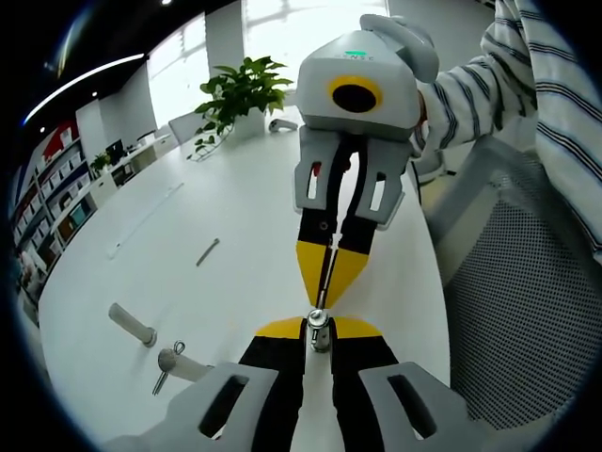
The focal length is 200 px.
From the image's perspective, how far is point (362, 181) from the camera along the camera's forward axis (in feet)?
0.434

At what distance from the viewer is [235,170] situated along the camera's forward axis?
1.530 ft

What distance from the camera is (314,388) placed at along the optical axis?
0.126 m

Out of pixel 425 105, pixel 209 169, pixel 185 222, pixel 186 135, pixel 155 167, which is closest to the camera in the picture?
pixel 425 105

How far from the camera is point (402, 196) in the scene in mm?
126

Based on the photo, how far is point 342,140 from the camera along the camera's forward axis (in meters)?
0.130

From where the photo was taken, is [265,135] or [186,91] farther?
[186,91]

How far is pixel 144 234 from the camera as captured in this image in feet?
0.980

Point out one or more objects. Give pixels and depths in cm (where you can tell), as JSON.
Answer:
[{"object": "bare pin", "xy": [132, 324]}, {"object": "fitted pin", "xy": [179, 363], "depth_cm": 8.8}, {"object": "potted plant", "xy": [243, 89], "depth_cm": 59.1}]

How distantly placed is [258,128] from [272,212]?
0.608 meters

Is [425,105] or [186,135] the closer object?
[425,105]

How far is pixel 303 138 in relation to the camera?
0.442 feet

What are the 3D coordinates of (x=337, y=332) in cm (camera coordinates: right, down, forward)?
(1.2, 5.2, 9.1)

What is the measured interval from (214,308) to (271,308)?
66 millimetres

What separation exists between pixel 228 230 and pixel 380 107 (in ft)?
0.881

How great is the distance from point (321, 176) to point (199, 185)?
1.375 ft

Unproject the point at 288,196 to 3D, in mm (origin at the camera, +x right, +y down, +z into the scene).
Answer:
(-46, -60, 346)

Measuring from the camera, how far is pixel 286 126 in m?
0.747
